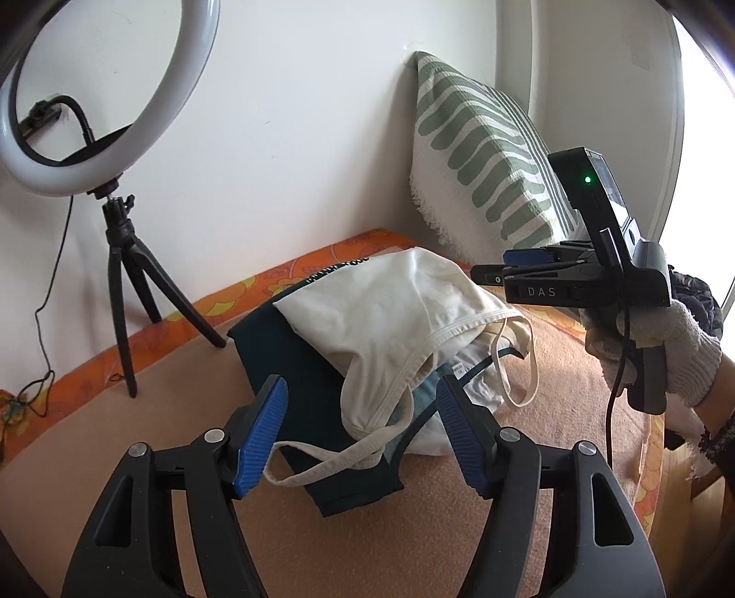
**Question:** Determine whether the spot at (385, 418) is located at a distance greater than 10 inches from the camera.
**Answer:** No.

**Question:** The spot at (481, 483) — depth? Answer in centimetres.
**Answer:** About 6.2 centimetres.

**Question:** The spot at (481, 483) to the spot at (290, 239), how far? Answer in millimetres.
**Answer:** About 459 millimetres.

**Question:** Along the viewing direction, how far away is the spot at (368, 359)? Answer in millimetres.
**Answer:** About 186 millimetres.

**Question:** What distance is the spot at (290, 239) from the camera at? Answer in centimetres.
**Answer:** About 46.3 centimetres.

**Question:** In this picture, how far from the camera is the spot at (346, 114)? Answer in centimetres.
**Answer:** About 40.9 centimetres.

